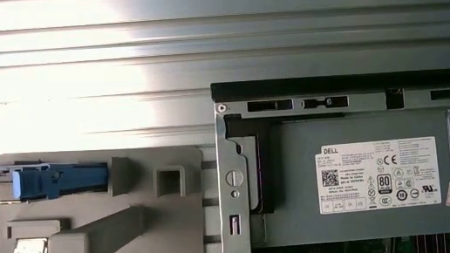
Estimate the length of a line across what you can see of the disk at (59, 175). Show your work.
Physical size ≈ 2.3 cm
Edges: (59, 164), (61, 195)
Apparent size = √((61 - 59)² + (195 - 164)²) = 31 px
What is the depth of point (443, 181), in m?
0.216
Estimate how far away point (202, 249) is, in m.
0.365
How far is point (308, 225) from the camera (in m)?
0.214
